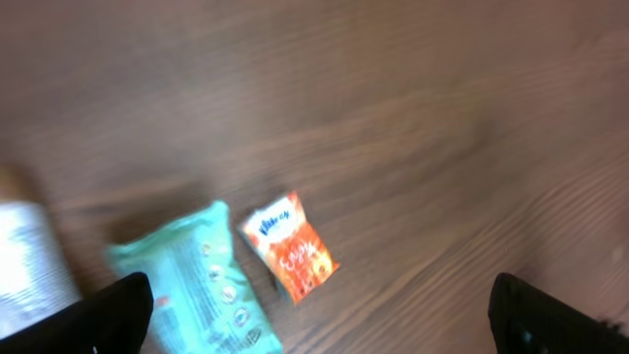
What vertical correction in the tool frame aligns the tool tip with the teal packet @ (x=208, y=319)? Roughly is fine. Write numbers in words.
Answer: Down four inches
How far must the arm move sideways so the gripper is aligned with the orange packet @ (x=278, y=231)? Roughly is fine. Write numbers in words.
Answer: Left one inch
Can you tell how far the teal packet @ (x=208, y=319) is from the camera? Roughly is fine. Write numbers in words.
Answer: Eight inches
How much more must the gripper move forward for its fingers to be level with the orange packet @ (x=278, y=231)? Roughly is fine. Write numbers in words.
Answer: Five inches
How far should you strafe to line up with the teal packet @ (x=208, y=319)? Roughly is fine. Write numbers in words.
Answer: Left three inches
